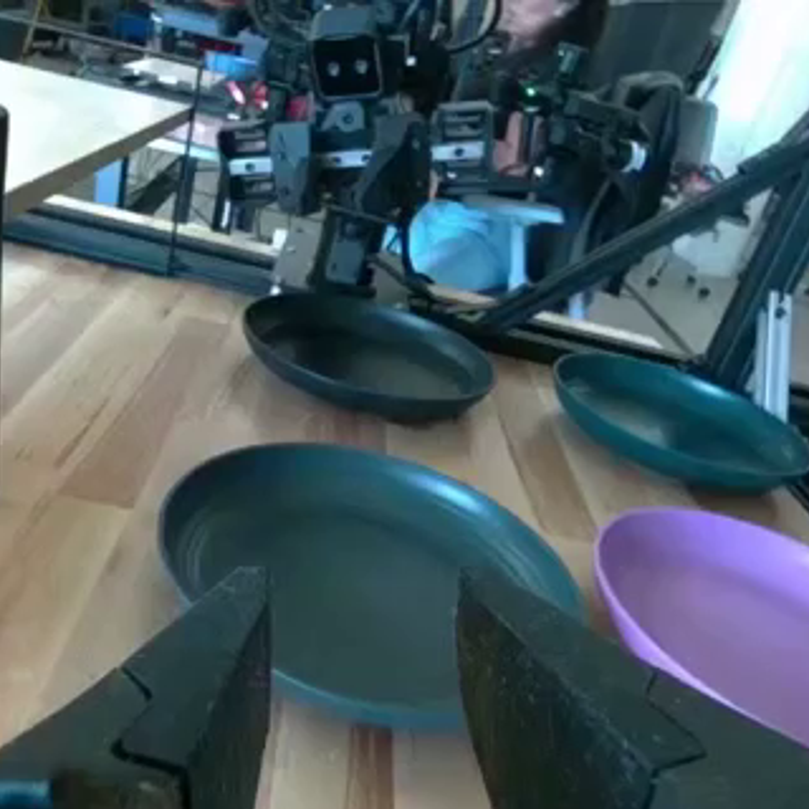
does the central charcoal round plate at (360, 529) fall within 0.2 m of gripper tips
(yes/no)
no
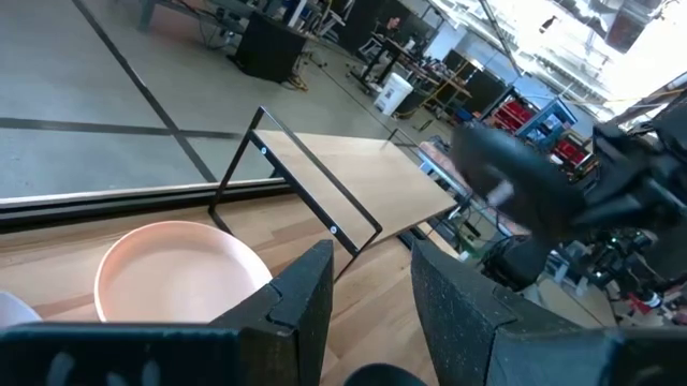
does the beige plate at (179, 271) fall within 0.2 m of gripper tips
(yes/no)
no
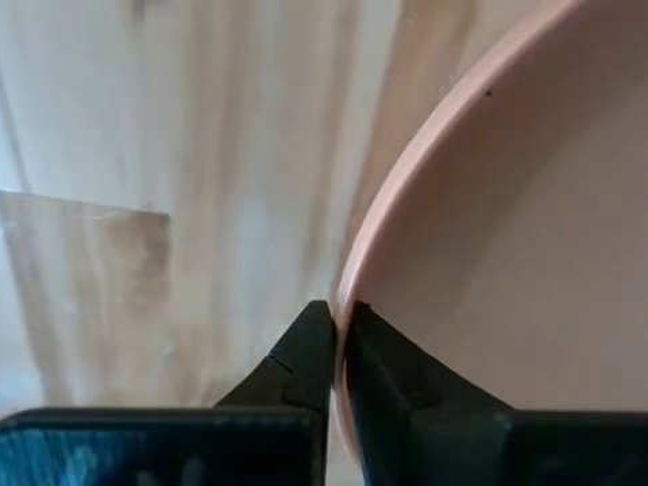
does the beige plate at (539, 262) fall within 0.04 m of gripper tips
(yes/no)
no
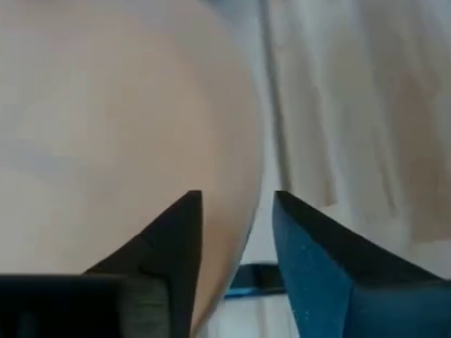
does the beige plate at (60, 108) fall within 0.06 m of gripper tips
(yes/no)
no
